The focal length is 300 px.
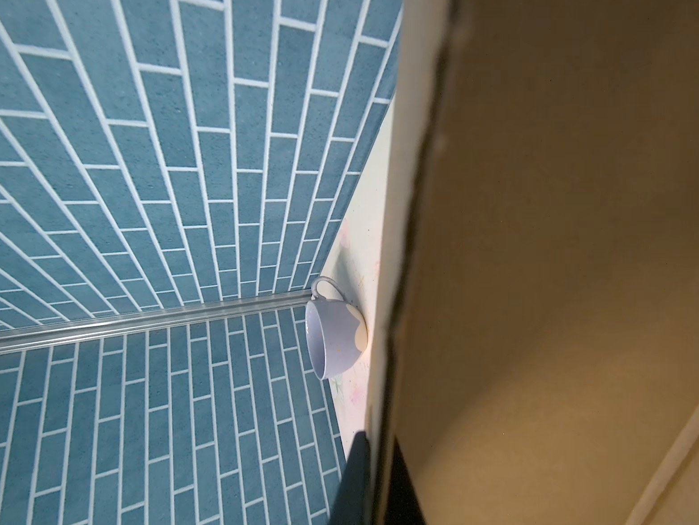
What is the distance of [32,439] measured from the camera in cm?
60.5

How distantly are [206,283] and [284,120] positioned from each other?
0.426 metres

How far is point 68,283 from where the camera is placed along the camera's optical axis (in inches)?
22.09

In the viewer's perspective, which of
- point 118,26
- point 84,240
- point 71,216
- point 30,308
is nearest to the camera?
point 118,26

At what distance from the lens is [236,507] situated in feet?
2.063

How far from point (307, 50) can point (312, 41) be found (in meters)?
0.010

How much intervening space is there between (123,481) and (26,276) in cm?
39.4

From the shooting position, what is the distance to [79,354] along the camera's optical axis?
68.7cm

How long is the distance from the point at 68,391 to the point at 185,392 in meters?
0.213

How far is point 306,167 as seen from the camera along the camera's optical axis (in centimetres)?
46.3

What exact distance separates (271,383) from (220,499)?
0.228 meters

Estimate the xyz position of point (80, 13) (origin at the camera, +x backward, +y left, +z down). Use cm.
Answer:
(-26.5, 21.7, -18.8)

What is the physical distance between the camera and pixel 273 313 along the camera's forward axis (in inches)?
33.03

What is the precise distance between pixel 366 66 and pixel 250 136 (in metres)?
0.164

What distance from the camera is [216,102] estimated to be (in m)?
0.351

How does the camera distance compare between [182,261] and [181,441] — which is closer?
[182,261]

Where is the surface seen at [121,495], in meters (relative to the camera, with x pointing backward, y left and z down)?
(-0.598, 0.434, 0.415)

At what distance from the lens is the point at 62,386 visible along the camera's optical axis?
0.654m

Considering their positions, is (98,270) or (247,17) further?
(98,270)

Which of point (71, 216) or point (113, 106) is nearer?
point (113, 106)

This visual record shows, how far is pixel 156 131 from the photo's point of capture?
14.30 inches

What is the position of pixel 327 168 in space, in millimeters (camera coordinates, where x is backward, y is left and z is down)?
(-478, 32, -135)

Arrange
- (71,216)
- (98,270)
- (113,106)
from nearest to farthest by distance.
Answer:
(113,106) < (71,216) < (98,270)
